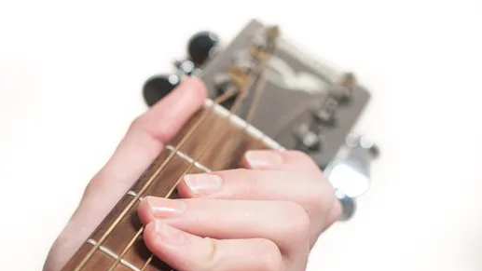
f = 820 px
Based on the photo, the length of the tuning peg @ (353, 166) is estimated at 26 mm.
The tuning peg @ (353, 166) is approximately 17 mm in width.
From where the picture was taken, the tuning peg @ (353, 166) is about 366 mm away.
